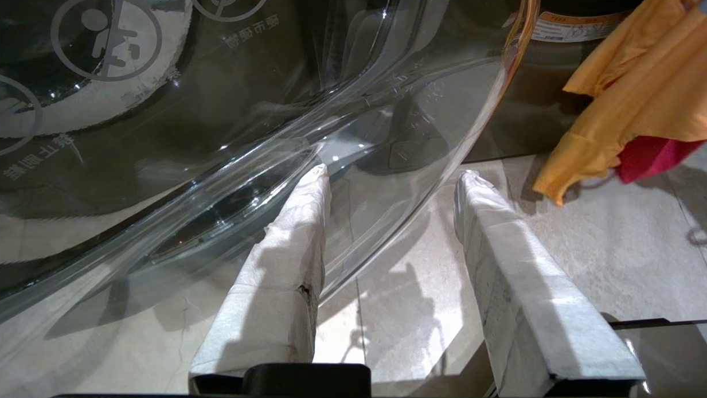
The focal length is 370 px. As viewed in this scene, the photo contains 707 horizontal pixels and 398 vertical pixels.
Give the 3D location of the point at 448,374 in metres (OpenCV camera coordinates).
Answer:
(0.173, 0.322, 0.669)

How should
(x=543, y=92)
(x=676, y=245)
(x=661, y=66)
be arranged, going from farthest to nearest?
(x=676, y=245)
(x=543, y=92)
(x=661, y=66)

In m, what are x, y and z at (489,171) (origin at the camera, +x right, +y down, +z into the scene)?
(0.297, -0.060, 0.804)

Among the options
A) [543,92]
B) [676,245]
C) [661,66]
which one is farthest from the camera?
[676,245]

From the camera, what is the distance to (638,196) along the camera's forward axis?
765 millimetres

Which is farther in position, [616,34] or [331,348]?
[331,348]

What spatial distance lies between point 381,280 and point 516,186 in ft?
1.16

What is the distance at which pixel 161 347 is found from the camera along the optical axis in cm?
69.3

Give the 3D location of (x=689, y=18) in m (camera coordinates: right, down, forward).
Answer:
(0.403, -0.216, 0.440)

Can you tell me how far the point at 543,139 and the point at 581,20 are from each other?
283 mm

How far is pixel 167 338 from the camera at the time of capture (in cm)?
68.7

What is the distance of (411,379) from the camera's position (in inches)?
26.46

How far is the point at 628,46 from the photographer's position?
1.644 feet

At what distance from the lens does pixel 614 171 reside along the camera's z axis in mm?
785

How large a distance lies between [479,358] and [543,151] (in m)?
0.45

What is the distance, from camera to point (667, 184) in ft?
2.53

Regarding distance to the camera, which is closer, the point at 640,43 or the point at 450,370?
the point at 640,43

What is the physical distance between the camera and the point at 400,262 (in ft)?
2.46

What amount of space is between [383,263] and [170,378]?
0.44 meters

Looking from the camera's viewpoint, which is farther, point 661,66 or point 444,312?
point 444,312

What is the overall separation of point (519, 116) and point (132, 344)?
2.675 feet

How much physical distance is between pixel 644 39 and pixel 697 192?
1.557 ft

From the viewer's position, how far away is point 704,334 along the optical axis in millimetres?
434
